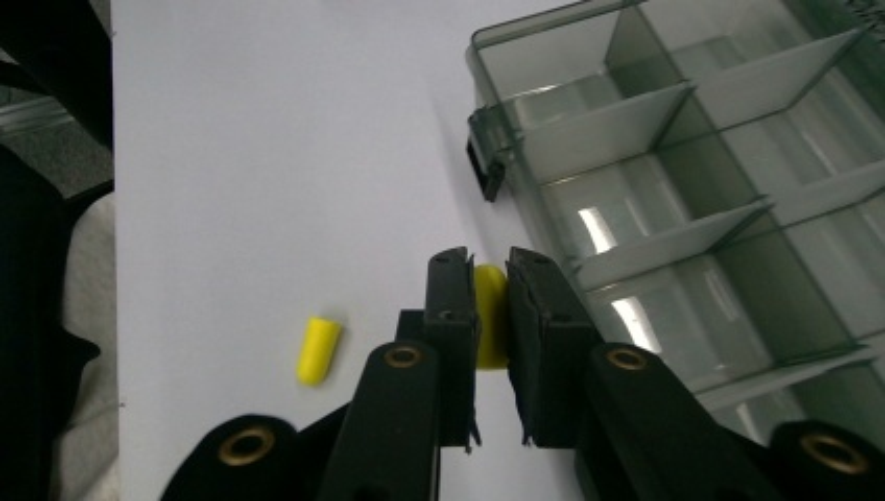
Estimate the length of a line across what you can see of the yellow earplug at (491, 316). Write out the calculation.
Physical size ≈ 2.1 cm
Opposite edges: (490, 263), (492, 368)
Size in pixels = √((492 − 490)² + (368 − 263)²) = 105 px
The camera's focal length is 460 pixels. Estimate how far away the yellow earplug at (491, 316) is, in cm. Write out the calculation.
Distance from the camera = focal length × physical size ÷ size in pixels = 460 × 2.1 ÷ 105 = 9.2 cm
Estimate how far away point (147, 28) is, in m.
0.250
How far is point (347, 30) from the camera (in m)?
0.236
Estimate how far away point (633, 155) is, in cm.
19.2
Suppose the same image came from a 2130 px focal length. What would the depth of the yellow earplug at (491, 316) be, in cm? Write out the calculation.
Distance from the camera = focal length × physical size ÷ size in pixels = 2130 × 2.1 ÷ 105 = 42.6 cm
